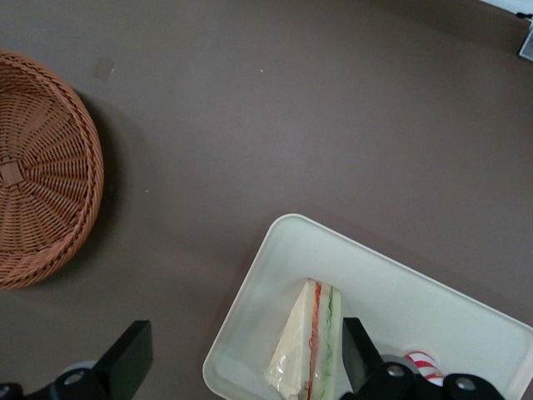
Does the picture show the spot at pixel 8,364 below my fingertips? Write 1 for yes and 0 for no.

1.

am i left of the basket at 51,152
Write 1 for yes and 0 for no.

0

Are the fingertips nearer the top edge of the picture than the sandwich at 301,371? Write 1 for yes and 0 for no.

1.

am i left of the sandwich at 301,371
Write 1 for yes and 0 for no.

1

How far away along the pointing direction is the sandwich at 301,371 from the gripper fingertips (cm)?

15 cm.

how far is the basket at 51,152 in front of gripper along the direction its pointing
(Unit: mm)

287 mm.

